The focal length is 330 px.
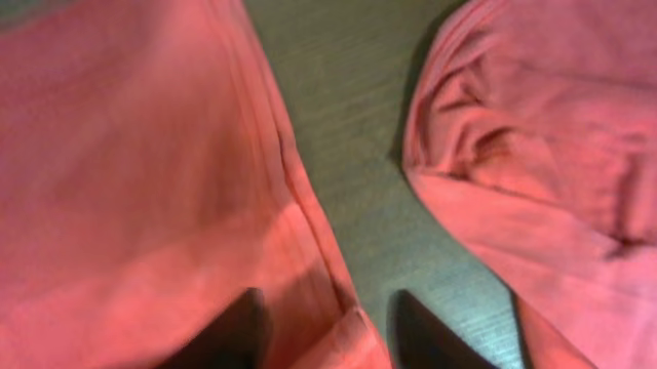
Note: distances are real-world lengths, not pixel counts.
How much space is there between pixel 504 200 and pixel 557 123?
49 mm

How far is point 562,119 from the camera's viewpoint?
0.536ft

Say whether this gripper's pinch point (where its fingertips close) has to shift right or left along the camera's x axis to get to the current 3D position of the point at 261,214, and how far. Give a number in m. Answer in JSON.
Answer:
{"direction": "left", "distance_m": 0.032}

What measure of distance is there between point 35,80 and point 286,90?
131 millimetres

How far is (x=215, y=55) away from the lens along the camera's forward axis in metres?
0.173

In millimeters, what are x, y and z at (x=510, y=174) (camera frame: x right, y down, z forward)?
(87, -4, 155)

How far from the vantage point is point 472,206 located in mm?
159

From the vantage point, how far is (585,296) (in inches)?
6.02

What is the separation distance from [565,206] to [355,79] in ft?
0.390

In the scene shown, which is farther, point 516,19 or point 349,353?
point 516,19

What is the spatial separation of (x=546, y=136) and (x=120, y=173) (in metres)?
0.213

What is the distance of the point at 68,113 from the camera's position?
17.1cm

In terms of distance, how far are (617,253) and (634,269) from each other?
11 mm

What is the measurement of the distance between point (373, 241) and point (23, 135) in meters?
0.187

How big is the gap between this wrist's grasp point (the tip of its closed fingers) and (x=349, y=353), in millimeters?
67

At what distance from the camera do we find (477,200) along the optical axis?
0.158 metres

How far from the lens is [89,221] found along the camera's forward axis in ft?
0.546

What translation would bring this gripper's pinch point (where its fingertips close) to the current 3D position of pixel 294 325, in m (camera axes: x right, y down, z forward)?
(-0.015, 0.034, 0.067)

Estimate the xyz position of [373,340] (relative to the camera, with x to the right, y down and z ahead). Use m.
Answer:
(0.022, 0.074, 0.156)

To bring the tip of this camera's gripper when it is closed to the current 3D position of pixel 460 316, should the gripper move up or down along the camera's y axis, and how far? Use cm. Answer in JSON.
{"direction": "down", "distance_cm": 3.0}

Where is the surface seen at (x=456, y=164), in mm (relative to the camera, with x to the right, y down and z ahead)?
(62, -9, 158)

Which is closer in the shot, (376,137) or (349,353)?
(349,353)

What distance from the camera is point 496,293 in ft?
0.537

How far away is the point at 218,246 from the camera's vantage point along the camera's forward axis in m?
0.165

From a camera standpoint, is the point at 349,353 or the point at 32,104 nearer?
the point at 349,353
